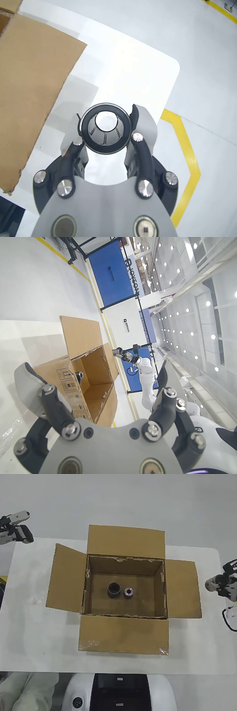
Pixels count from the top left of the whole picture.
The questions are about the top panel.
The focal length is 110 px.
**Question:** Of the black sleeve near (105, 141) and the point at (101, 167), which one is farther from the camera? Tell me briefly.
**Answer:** The point at (101, 167), I'd say.

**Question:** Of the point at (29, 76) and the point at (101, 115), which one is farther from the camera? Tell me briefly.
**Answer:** The point at (101, 115), I'd say.

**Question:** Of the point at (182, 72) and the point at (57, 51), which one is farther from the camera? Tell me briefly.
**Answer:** The point at (182, 72), I'd say.

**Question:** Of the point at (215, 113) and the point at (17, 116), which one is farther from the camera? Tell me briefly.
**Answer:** The point at (215, 113), I'd say.

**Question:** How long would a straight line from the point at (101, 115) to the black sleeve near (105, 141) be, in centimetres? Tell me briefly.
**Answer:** They're about 20 centimeters apart.

